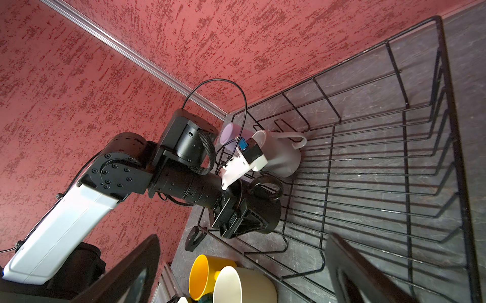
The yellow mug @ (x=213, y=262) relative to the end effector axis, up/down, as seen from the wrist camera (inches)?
down 12.1 inches
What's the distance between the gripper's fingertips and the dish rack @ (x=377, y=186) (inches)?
about 11.5 inches
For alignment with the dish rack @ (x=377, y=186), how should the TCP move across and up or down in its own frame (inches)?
right 8.8 inches and down 3.5 inches
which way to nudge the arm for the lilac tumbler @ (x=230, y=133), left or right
left
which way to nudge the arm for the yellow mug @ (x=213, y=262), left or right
left
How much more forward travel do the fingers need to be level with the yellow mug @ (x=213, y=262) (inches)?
about 7.0 inches
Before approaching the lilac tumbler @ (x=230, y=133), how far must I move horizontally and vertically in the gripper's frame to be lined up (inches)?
left 1.1 inches and down 2.7 inches
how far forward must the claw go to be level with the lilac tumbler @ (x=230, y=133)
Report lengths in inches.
about 13.0 inches
